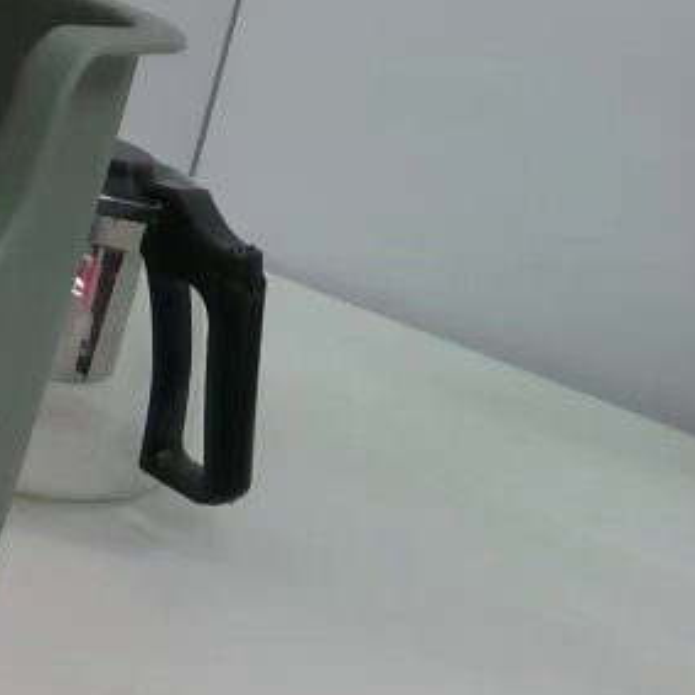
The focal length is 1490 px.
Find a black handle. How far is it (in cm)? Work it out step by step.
Location: (187, 244)
Opposite edges: (201, 502), (204, 190)
Size in pixels = sqrt((204 - 201)**2 + (502 - 190)**2) = 312 px
Actual size ~ 10.7 cm
Depth = focal length * actual size / size in pixels = 1490 * 10.7 / 312 = 51.1 cm
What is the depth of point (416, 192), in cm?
90.2
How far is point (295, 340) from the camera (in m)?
0.800
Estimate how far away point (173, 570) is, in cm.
50.8
